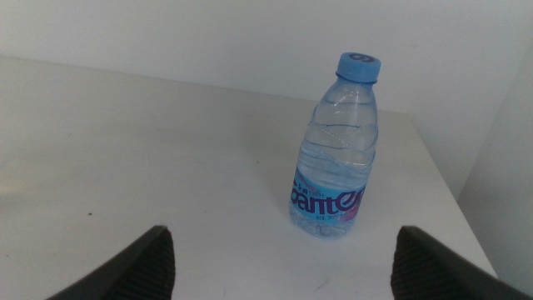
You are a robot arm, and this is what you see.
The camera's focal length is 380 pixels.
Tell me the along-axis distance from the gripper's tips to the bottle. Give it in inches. 7.2
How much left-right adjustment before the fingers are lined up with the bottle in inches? right by 2.0
